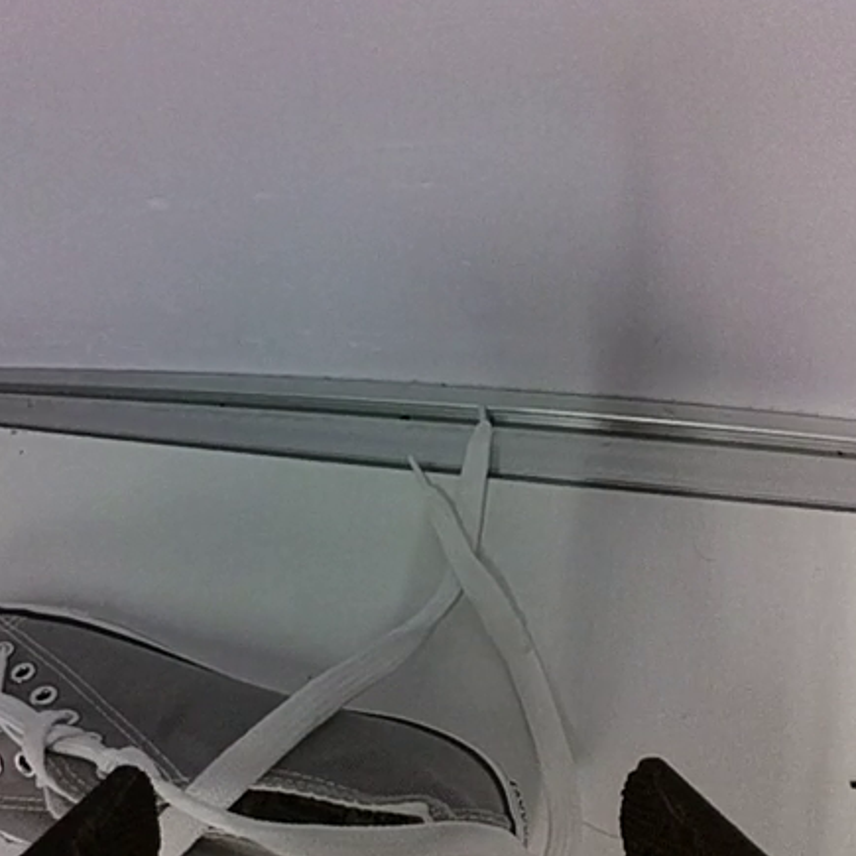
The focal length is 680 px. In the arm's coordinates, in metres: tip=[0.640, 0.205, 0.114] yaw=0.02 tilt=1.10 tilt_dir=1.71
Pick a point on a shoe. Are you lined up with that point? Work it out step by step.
Shoe: pixel (298, 841)
Spot straight below the gripper: (438, 815)
Gap right in the picture: about -0.024 m
Gap up in the picture: about -0.006 m
Picture right, in the arm's axes = (cos(yaw), sin(yaw)) = (cos(0.02), sin(0.02)) = (1.000, 0.020)
Picture up, in the arm's axes = (-sin(yaw), cos(yaw)) = (-0.020, 1.000)
Move = gap right * picture right + gap up * picture up = -0.024 * (1.000, 0.020) + (-0.006) * (-0.020, 1.000) = (-0.024, -0.006) m
Target = tip + move = (0.640, 0.205) + (-0.024, -0.006) = (0.616, 0.199) m
Length of the move = sqrt((-0.024)^2 + (-0.006)^2) = 0.025 m
Lined up (within 0.02 m)? 0.025 >= 0.02, so no
